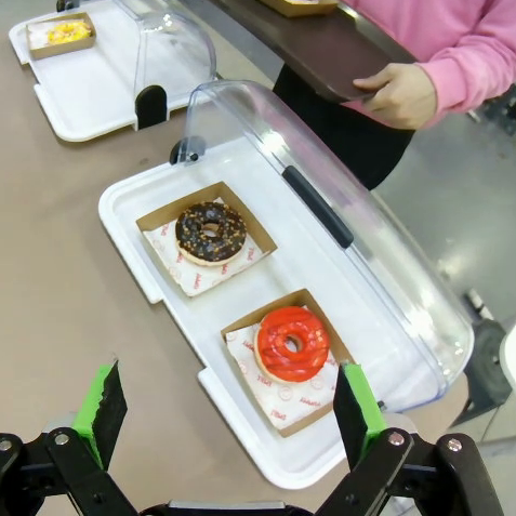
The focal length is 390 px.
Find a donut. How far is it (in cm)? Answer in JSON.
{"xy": [287, 326], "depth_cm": 45.5}
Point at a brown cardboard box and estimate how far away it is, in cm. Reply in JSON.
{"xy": [301, 299], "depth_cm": 48.7}
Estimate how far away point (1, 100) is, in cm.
60.6
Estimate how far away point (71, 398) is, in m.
0.413
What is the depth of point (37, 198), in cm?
52.4
